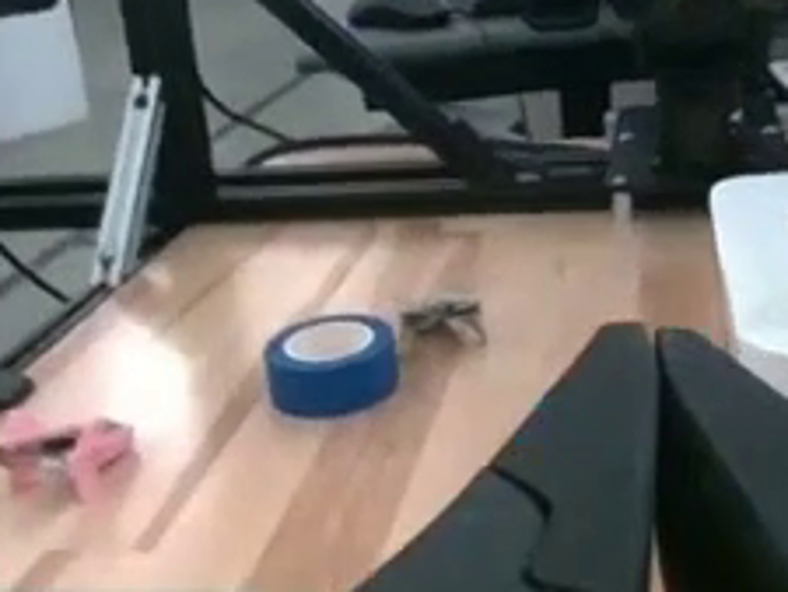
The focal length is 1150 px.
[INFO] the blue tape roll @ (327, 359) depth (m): 0.52
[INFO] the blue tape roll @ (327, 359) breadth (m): 0.06
